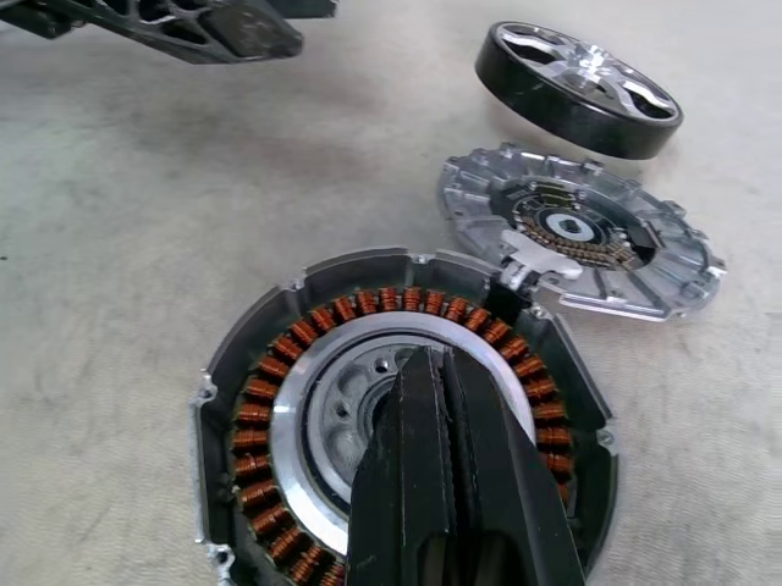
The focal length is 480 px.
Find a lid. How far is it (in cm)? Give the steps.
Pixel: (574, 231)
Edge pixels: (439, 186), (718, 279)
Apparent size = sqrt((718 - 439)**2 + (279 - 186)**2) = 294 px
Physical size ~ 8.7 cm
Distance from the camera = focal length * physical size / apparent size = 480 * 8.7 / 294 = 14.2 cm
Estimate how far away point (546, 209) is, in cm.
16.4
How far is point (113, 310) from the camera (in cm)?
13.9
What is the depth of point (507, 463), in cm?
6.6
